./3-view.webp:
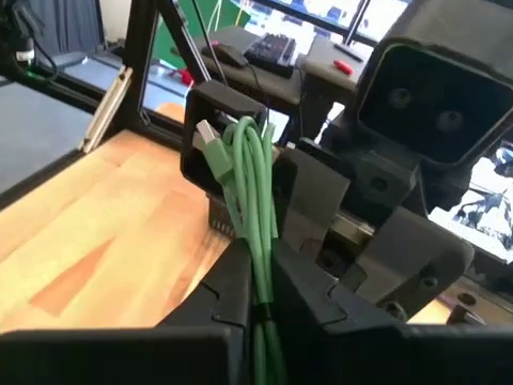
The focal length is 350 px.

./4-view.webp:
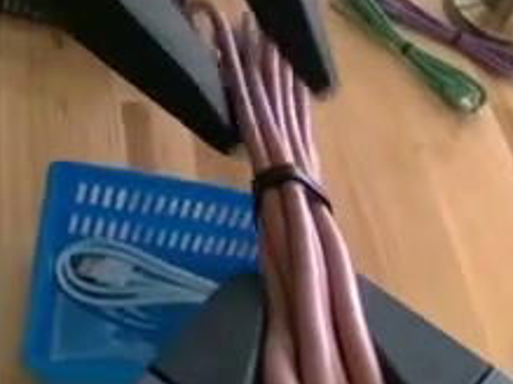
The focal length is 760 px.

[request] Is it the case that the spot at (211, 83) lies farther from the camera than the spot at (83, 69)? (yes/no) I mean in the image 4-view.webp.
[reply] No
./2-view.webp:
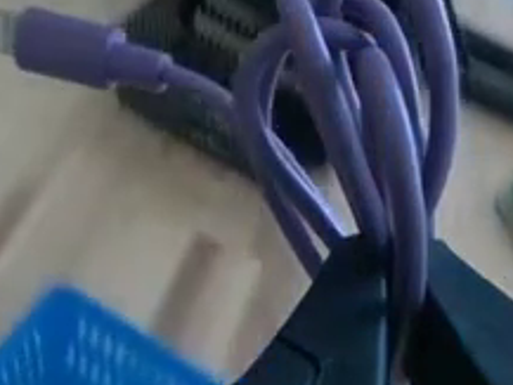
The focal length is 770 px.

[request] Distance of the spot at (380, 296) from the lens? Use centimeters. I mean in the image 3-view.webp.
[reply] The spot at (380, 296) sits about 13.8 centimetres away.
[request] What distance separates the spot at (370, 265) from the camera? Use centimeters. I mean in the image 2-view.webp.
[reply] It's roughly 9.4 centimetres from the lens.
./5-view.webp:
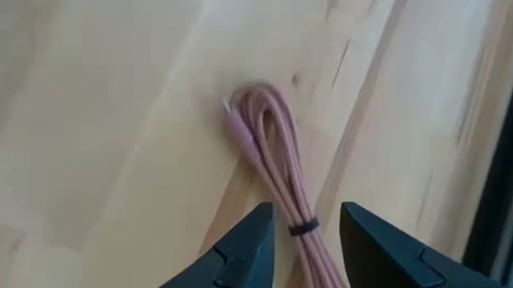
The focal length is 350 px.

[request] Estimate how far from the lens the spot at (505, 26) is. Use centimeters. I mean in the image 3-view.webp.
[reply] That's 11.8 centimetres.
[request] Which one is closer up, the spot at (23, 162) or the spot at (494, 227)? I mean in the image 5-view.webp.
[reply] It's the spot at (23, 162).
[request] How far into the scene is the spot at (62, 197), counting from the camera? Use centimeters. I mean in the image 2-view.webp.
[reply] About 45.7 centimetres.
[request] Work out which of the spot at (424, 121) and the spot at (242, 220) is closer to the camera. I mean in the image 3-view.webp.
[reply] The spot at (242, 220), I think.
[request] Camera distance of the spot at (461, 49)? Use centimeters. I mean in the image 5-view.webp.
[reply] It's about 20.5 centimetres away.
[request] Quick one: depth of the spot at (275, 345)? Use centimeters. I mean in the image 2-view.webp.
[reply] 7.4 centimetres.
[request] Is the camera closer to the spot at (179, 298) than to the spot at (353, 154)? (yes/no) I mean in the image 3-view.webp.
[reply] No
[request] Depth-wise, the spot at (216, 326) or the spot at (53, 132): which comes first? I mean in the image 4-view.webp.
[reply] I'd say the spot at (216, 326).
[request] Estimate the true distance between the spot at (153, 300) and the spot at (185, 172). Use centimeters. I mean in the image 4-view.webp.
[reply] About 10.8 centimetres.
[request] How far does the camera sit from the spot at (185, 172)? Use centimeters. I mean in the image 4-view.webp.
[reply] About 48.7 centimetres.
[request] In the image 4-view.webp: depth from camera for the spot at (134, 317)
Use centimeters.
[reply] 41.0 centimetres.
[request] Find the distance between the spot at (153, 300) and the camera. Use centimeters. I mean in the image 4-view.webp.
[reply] It's roughly 40.5 centimetres from the lens.
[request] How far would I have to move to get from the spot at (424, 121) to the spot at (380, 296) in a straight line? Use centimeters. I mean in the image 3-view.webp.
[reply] That's roughly 6.8 centimetres.
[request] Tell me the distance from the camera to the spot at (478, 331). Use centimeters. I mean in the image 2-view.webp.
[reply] The spot at (478, 331) sits about 7.4 centimetres away.
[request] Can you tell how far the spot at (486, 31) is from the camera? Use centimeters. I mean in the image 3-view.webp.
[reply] That's 11.7 centimetres.
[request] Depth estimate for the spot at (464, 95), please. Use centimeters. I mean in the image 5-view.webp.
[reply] Depth: 20.3 centimetres.
